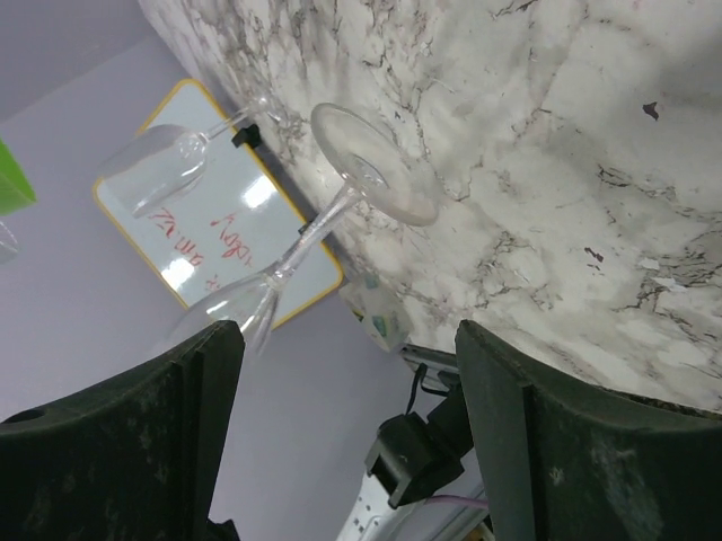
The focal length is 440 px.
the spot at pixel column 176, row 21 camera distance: 582 millimetres
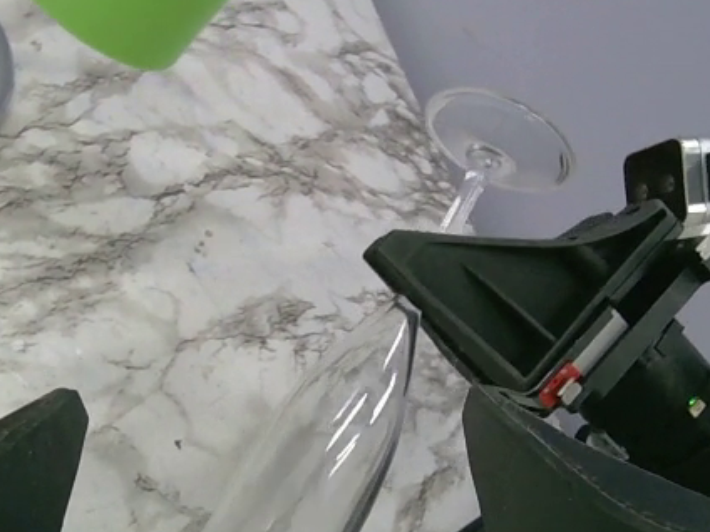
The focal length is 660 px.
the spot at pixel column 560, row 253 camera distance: 276 millimetres
